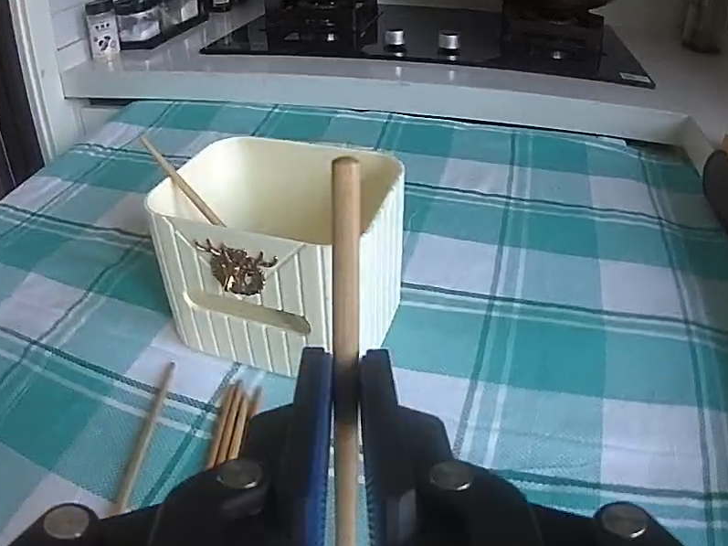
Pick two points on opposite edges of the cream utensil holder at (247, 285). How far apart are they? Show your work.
Actual size ≈ 18.2 cm
Opposite edges: (268, 370), (276, 140)
Size in pixels = √((276 - 268)² + (370 - 140)²) = 230 px
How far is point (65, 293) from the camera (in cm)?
48.7
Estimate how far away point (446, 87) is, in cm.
76.3
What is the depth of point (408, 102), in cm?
78.9
